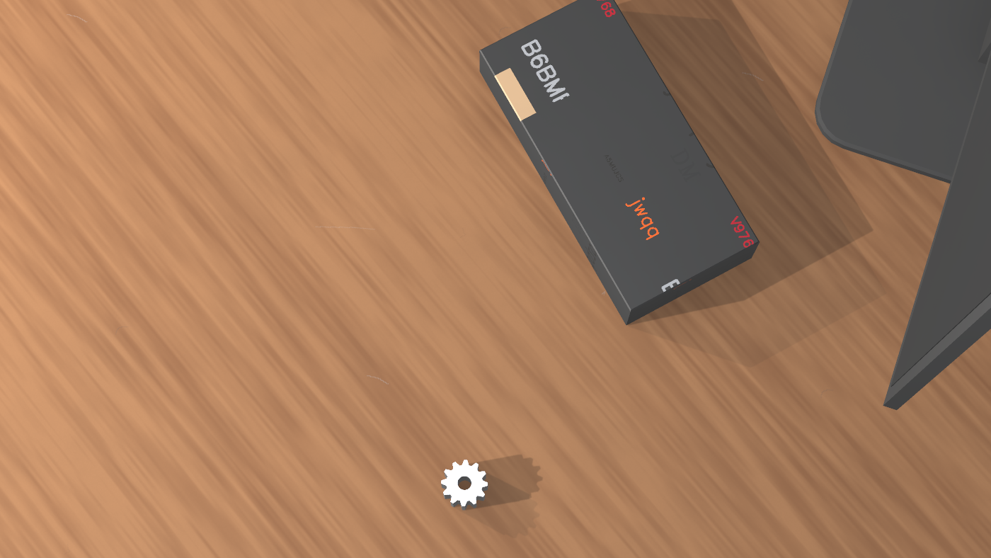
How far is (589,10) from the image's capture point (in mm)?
1218

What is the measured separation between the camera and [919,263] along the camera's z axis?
4.000ft

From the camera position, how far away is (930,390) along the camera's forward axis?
47.21 inches

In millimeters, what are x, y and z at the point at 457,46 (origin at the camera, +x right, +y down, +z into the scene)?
(-25, -152, 1255)

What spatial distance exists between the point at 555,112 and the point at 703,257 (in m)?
0.13

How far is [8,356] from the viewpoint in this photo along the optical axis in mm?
1204

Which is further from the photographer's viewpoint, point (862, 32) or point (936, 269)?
point (862, 32)

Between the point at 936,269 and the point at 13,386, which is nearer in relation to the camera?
the point at 936,269

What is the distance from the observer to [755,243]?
1.18 m

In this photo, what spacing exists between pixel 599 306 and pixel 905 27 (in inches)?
10.73

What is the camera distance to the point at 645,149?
119.5 centimetres

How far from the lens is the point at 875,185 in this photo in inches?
48.50

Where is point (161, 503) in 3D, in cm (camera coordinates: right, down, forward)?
(-20.6, 13.9, 118.1)

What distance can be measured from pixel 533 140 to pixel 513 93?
3.4 cm

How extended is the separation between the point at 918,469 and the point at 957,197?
213 mm

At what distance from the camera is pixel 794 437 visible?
119.2 cm
